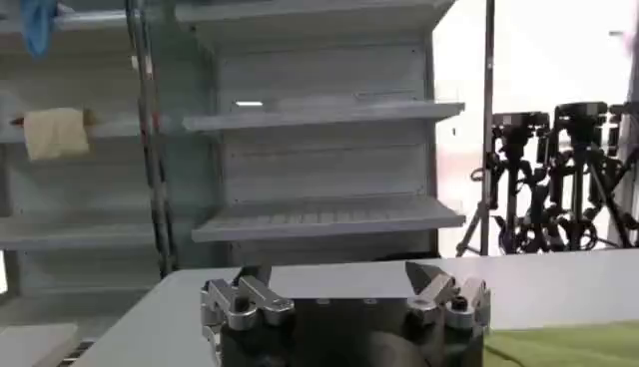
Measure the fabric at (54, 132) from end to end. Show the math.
True size ≈ 18.4 cm
Edges: (25, 137), (84, 129)
Size in the image = √((84 − 25)² + (137 − 129)²) = 60 px
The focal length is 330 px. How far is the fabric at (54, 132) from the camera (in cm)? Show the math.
Distance from the camera = focal length × true size / size in the image = 330 × 18.4 / 60 = 101.2 cm
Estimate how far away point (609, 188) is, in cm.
125.1
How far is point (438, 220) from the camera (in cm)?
107.1
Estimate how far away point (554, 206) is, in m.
1.207
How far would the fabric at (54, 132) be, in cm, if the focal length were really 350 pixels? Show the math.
Distance from the camera = focal length × true size / size in the image = 350 × 18.4 / 60 = 107.3 cm
